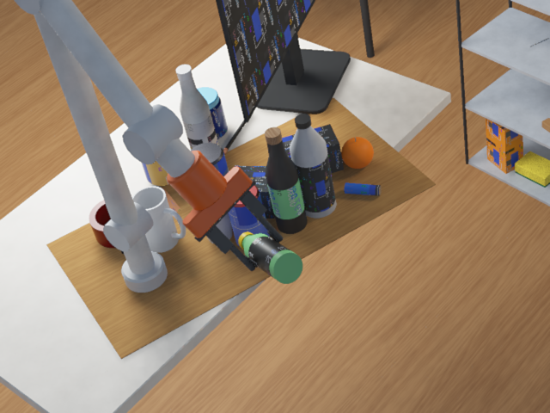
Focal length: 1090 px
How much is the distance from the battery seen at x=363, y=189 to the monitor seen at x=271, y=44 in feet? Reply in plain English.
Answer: The battery seen at x=363, y=189 and the monitor seen at x=271, y=44 are 1.2 feet apart.
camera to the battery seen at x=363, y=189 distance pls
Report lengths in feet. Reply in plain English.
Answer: As far as I can tell, the battery seen at x=363, y=189 is 7.0 feet from the camera.
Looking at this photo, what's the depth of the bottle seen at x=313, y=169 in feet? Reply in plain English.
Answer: Relative to the camera, the bottle seen at x=313, y=169 sits at a depth of 6.7 feet.
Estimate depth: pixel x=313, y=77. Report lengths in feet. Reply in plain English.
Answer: The camera depth at pixel x=313, y=77 is 8.0 feet.
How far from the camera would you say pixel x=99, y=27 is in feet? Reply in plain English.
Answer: Measured from the camera, pixel x=99, y=27 is 14.2 feet away.
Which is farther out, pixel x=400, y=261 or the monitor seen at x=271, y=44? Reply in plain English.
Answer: Measured from the camera, the farther of pixel x=400, y=261 and the monitor seen at x=271, y=44 is pixel x=400, y=261.
